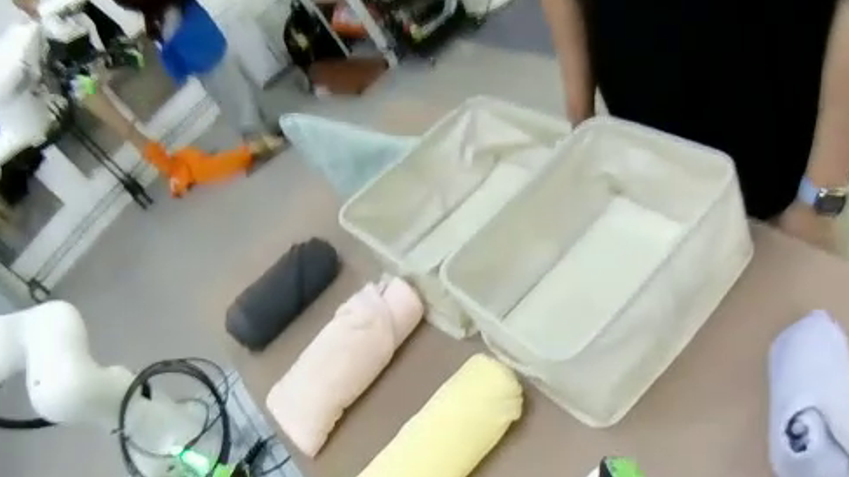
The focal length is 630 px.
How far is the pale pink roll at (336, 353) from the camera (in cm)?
79.6
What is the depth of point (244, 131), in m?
3.424
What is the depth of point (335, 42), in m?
3.695
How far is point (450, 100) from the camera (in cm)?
291.1
